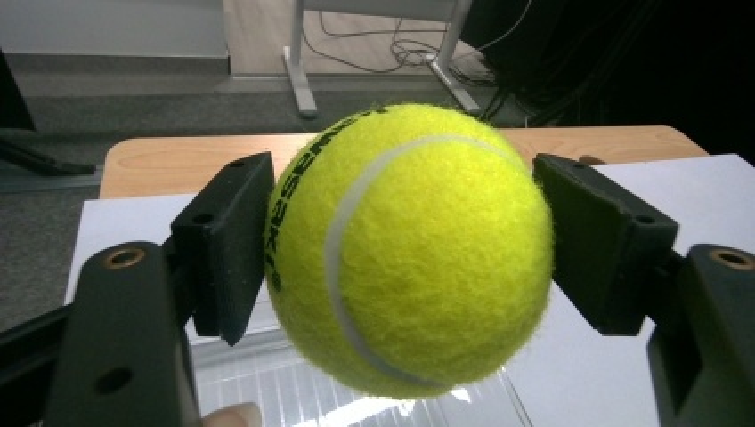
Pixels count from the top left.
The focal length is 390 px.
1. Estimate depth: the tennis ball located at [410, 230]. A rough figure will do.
Roughly 0.06 metres.
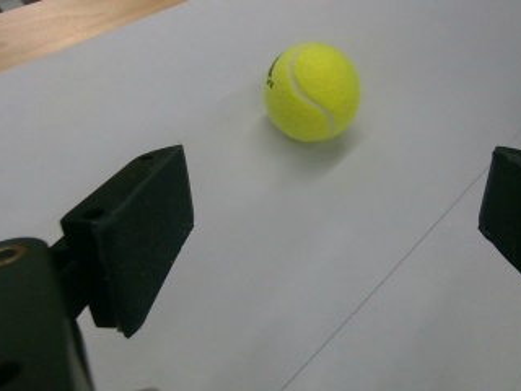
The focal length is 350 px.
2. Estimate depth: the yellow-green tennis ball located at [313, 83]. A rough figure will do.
Roughly 0.22 metres.
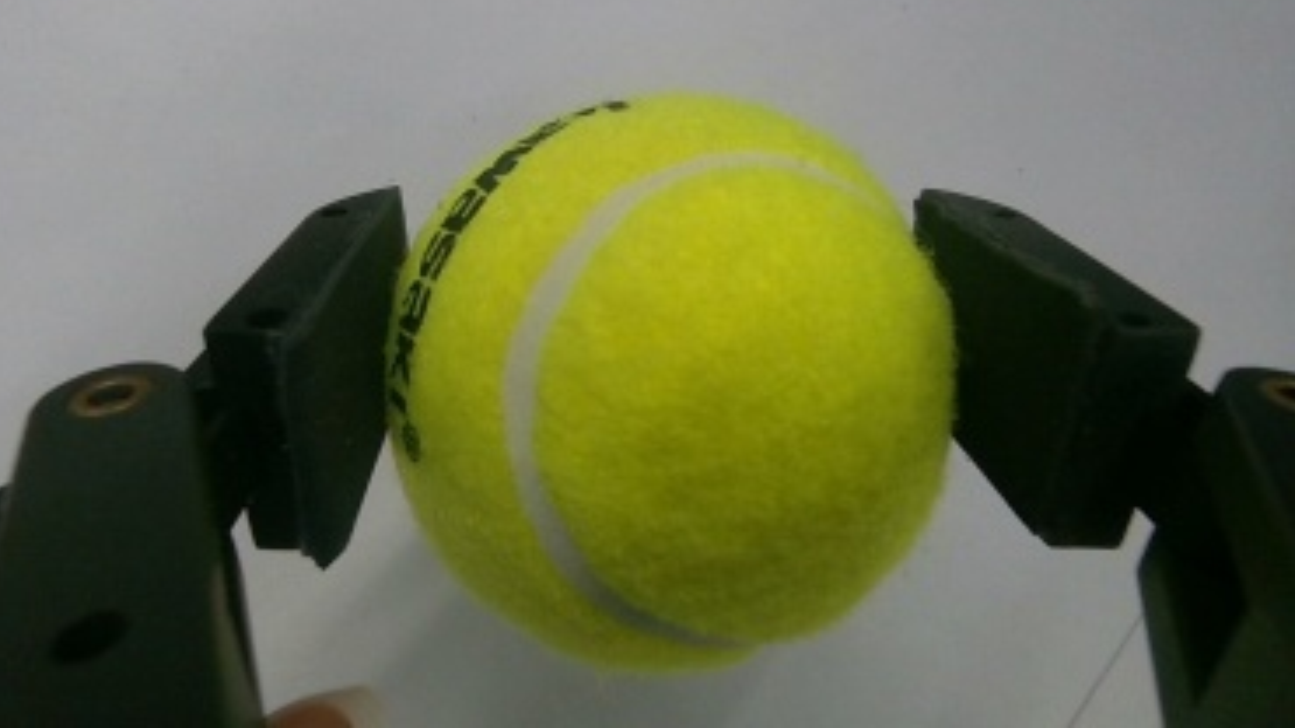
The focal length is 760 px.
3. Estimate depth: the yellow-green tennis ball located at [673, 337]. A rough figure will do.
Roughly 0.06 metres.
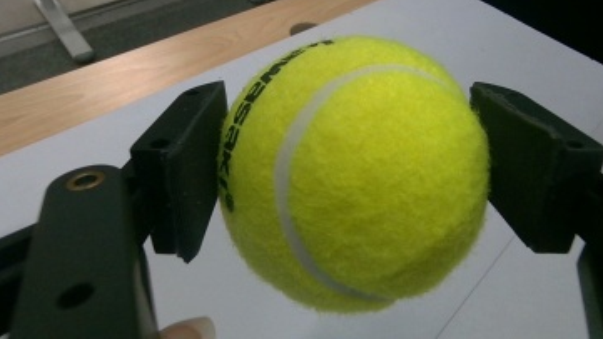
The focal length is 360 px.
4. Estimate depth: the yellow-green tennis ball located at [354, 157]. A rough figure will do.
Roughly 0.06 metres.
